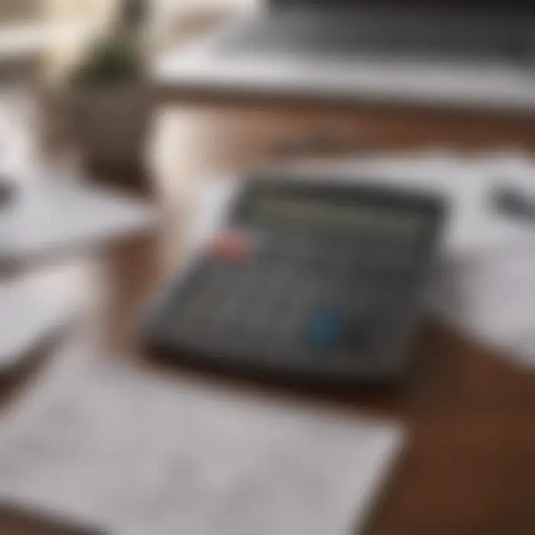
Seen from the camera, the red calculator button near 231,247 lies at a depth of 83.3cm.
From the viewpoint of this photo, the blue calculator button near 324,331 is 76.6cm away.
Seen from the camera, the plant pot near 108,131 lies at a depth of 98.7cm.
The distance between the lens and point 457,133 is 108.4cm.
Relative to the camera, the calculator keypad near 282,302 sits at a depth of 78.8cm.
